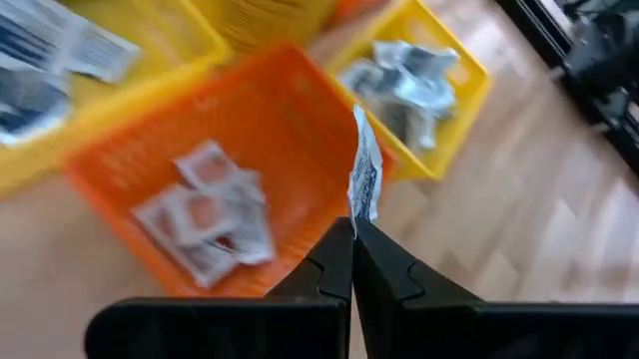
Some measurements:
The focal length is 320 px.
<question>How far away from the viewer does pixel (591, 157) sit?
[A] 78.7 centimeters
[B] 46.5 centimeters</question>
<answer>[B]</answer>
<question>How far from the camera would you say pixel (421, 251) is?
[A] 213.6 centimeters
[B] 108.1 centimeters
[C] 27.7 centimeters
[D] 54.7 centimeters</question>
<answer>[C]</answer>
<question>What's the z-distance of pixel (231, 195) from the camera?
[A] 21.2 centimeters
[B] 10.7 centimeters
[C] 42.0 centimeters</question>
<answer>[A]</answer>
